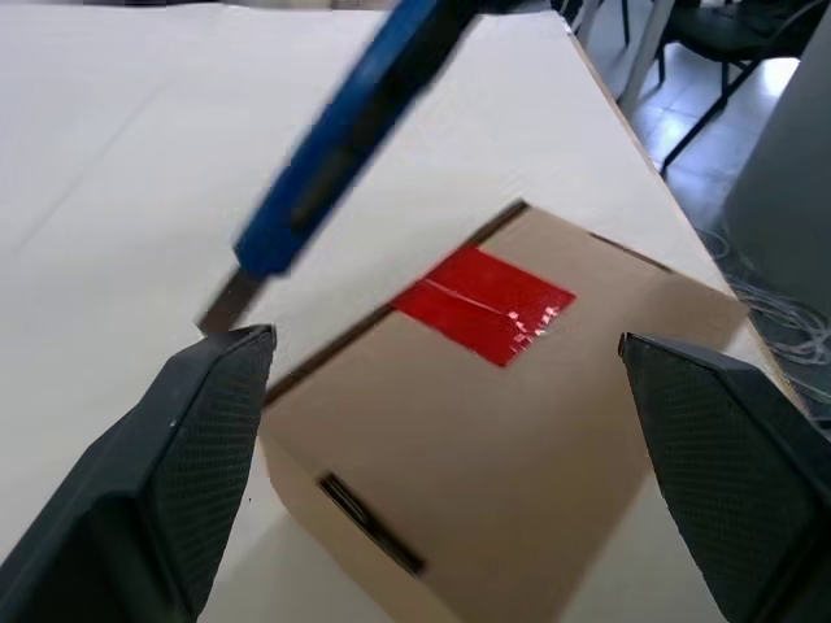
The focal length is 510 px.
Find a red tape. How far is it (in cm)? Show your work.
Position in the image: (486, 304)
Opposite edges: (431, 271), (541, 333)
Span in pixels = √((541 − 431)² + (333 − 271)²) = 126 px
Actual span ≈ 4.3 cm
Depth = focal length × actual span ÷ span in pixels = 510 × 4.3 ÷ 126 = 17.4 cm
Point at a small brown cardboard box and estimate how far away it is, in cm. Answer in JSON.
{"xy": [465, 483], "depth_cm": 12.2}
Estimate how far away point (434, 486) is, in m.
0.122
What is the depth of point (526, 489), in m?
0.122
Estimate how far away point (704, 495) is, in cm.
7.4
